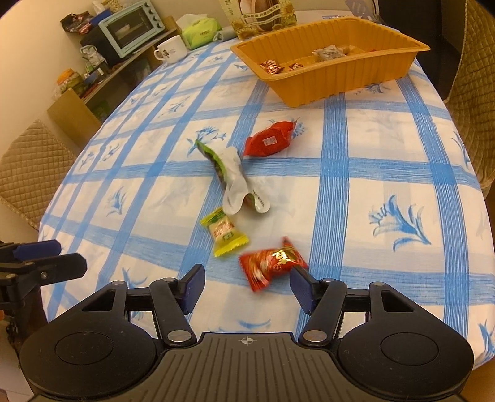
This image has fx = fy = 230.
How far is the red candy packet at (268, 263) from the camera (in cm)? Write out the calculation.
Physical size ≈ 4.5 cm
Opposite edges: (245, 274), (297, 251)
Apparent size = √((297 − 245)² + (274 − 251)²) = 57 px
Distance from the camera = focal length × physical size / apparent size = 230 × 4.5 / 57 = 18.2 cm
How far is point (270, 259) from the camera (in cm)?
17.3
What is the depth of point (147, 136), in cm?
38.3
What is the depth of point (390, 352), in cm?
4.4
